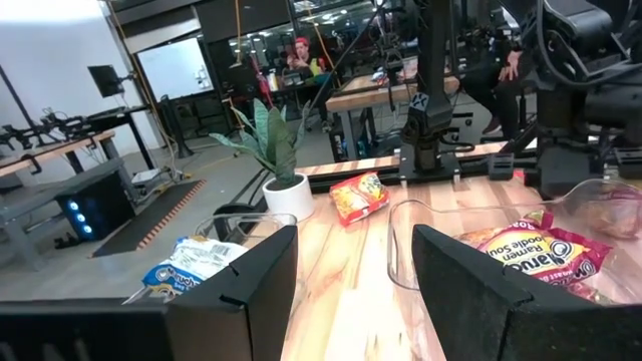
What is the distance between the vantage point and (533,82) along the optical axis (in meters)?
0.416

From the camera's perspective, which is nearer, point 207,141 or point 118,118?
point 118,118

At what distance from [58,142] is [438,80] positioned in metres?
3.889

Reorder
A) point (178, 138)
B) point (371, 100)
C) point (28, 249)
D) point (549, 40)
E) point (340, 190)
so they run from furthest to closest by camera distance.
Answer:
point (178, 138), point (28, 249), point (371, 100), point (340, 190), point (549, 40)

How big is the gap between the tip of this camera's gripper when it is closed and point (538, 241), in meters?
0.277

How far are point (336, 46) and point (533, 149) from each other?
426.6 centimetres

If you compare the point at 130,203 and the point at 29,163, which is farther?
the point at 130,203

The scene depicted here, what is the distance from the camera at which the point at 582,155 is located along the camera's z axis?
0.407 metres

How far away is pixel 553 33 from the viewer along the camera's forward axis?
0.382 metres

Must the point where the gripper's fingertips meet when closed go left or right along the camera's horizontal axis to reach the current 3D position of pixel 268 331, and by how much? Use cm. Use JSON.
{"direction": "left", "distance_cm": 2.3}

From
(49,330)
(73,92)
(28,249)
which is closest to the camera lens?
(49,330)

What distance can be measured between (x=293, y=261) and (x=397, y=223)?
0.528m

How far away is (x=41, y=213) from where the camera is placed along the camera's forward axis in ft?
10.033

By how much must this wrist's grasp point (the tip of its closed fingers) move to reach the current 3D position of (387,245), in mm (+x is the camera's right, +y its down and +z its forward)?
(96, 85, 430)

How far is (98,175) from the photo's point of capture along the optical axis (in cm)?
308.7

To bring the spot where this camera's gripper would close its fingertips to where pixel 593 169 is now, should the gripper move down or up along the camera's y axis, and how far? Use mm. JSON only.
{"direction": "up", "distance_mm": 35}

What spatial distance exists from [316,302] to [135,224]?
10.399 feet

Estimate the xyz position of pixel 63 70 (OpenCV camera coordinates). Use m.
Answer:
(-3.186, -1.372, 3.923)

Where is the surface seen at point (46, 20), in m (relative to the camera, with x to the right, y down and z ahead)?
(-3.338, -1.952, 3.864)

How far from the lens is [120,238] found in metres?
2.811

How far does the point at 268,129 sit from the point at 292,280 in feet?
1.789

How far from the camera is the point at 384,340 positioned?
37.0 cm

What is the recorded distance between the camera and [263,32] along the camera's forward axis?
4703 millimetres

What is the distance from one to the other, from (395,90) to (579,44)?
6.137ft

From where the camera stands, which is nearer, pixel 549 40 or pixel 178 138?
pixel 549 40

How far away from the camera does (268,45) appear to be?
184.72 inches

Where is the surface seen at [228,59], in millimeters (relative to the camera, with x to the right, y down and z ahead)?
(-1437, -1847, 4848)
